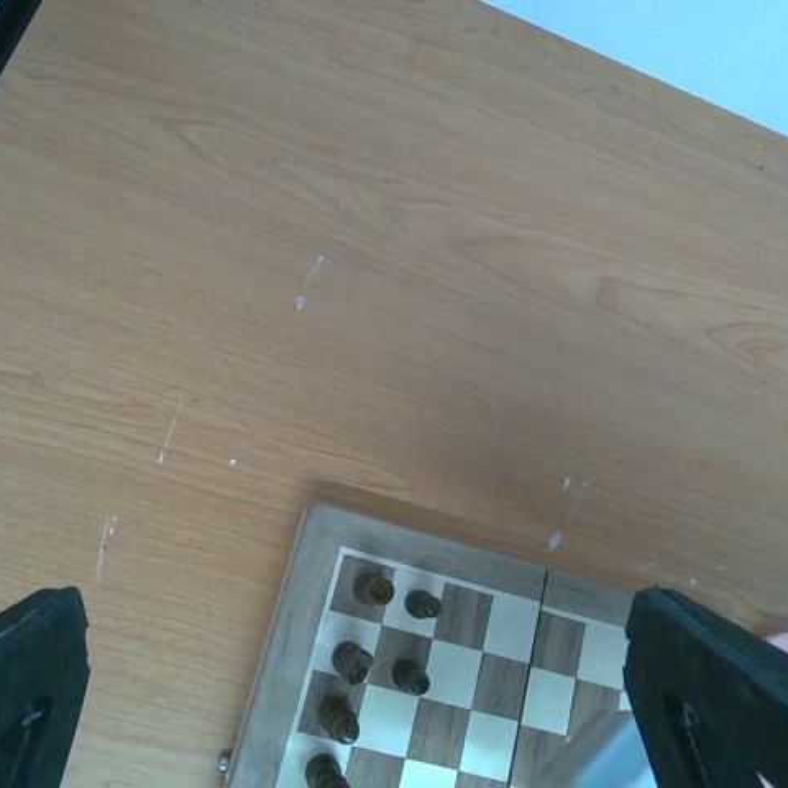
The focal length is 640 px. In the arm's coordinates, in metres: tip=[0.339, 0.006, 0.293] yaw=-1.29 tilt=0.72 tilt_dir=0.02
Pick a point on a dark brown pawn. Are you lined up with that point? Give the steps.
Dark brown pawn: at (371, 590)
Where the gripper would land, going straight down: (250, 580)
Gap right in the picture: about 0.058 m
Gap up in the picture: about -0.003 m
Picture right, in the arm's axes = (cos(yaw), sin(yaw)) = (cos(-1.29), sin(-1.29)) = (0.277, -0.961)
Picture up, in the arm's axes = (-sin(yaw), cos(yaw)) = (0.961, 0.277)
Move = gap right * picture right + gap up * picture up = 0.058 * (0.277, -0.961) + (-0.003) * (0.961, 0.277) = (0.013, -0.057) m
New position = tip + move = (0.339, 0.006) + (0.013, -0.057) = (0.352, -0.051) m
Length of the move = sqrt(0.013^2 + (-0.057)^2) = 0.058 m
Lined up (within 0.02 m)? 0.058 >= 0.02, so no
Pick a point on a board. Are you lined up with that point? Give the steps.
Board: at (521, 655)
Where the gripper would land, going straight down: (250, 580)
Gap right in the picture: about 0.149 m
Gap up in the picture: about -0.040 m
Picture right, in the arm's axes = (cos(yaw), sin(yaw)) = (cos(-1.29), sin(-1.29)) = (0.277, -0.961)
Picture up, in the arm's axes = (-sin(yaw), cos(yaw)) = (0.961, 0.277)
Move = gap right * picture right + gap up * picture up = 0.149 * (0.277, -0.961) + (-0.040) * (0.961, 0.277) = (0.003, -0.154) m
New position = tip + move = (0.339, 0.006) + (0.003, -0.154) = (0.342, -0.148) m
Length of the move = sqrt(0.003^2 + (-0.154)^2) = 0.154 m
Lined up (within 0.02 m)? 0.154 >= 0.02, so no
